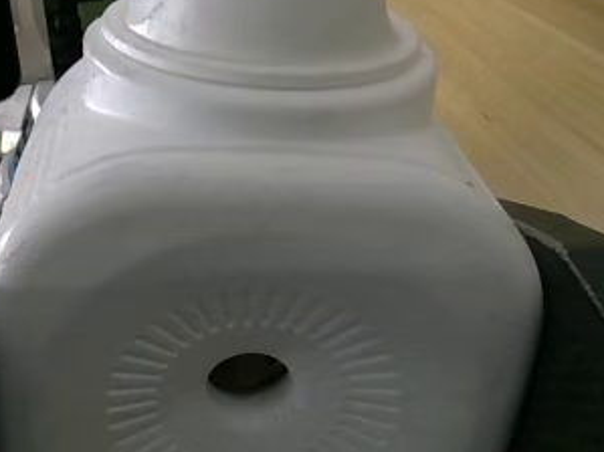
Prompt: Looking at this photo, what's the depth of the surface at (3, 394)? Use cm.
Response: 7.6 centimeters.

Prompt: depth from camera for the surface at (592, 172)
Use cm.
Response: 40.7 centimeters.

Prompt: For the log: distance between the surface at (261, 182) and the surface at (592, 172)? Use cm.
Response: 36.5 centimeters.

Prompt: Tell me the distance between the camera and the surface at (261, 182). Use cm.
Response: 7.1 centimeters.

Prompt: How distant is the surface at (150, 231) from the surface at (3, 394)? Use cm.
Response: 2.4 centimeters.

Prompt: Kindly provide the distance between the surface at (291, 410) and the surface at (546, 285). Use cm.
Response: 2.9 centimeters.

